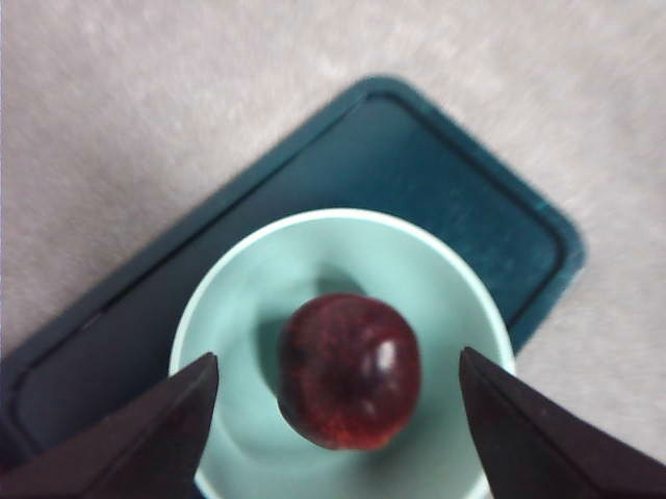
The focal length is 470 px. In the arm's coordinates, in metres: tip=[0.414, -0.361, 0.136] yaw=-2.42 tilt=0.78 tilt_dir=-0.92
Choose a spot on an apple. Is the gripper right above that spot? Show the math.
Apple: pixel (348, 348)
Where the gripper would land: (333, 391)
Gap right in the picture ≈ 0.005 m
Gap up in the picture ≈ 0.015 m
Picture right, in the arm's axes = (cos(yaw), sin(yaw)) = (cos(-2.42), sin(-2.42)) = (-0.751, -0.661)
Picture up, in the arm's axes = (-sin(yaw), cos(yaw)) = (0.661, -0.751)
Move = gap right × picture right + gap up × picture up = 0.005 × (-0.751, -0.661) + 0.015 × (0.661, -0.751) = (0.006, -0.015) m
Goal = tip + move = (0.414, -0.361) + (0.006, -0.015) = (0.420, -0.376) m
Length of the move = √(0.006² + (-0.015)²) = 0.016 m
Lined up (within 0.02 m)? 0.016 < 0.02, so yes
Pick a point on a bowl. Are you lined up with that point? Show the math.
Bowl: pixel (308, 255)
Where the gripper would land: (333, 391)
Gap right in the picture ≈ -0.010 m
Gap up in the picture ≈ 0.061 m
Picture right, in the arm's axes = (cos(yaw), sin(yaw)) = (cos(-2.42), sin(-2.42)) = (-0.751, -0.661)
Picture up, in the arm's axes = (-sin(yaw), cos(yaw)) = (0.661, -0.751)
Move = gap right × picture right + gap up × picture up = -0.010 × (-0.751, -0.661) + 0.061 × (0.661, -0.751) = (0.048, -0.039) m
Goal = tip + move = (0.414, -0.361) + (0.048, -0.039) = (0.462, -0.400) m
Length of the move = √(0.048² + (-0.039)²) = 0.062 m
Lined up (within 0.02 m)? 0.062 ≥ 0.02, so no
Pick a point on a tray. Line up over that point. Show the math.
Tray: pixel (380, 150)
Where the gripper would land: (333, 391)
Gap right in the picture ≈ 0.028 m
Gap up in the picture ≈ 0.136 m
Picture right, in the arm's axes = (cos(yaw), sin(yaw)) = (cos(-2.42), sin(-2.42)) = (-0.751, -0.661)
Picture up, in the arm's axes = (-sin(yaw), cos(yaw)) = (0.661, -0.751)
Move = gap right × picture right + gap up × picture up = 0.028 × (-0.751, -0.661) + 0.136 × (0.661, -0.751) = (0.069, -0.121) m
Goal = tip + move = (0.414, -0.361) + (0.069, -0.121) = (0.483, -0.482) m
Length of the move = √(0.069² + (-0.121)²) = 0.139 m
Lined up before moving (within 0.02 m)? 0.139 ≥ 0.02, so no
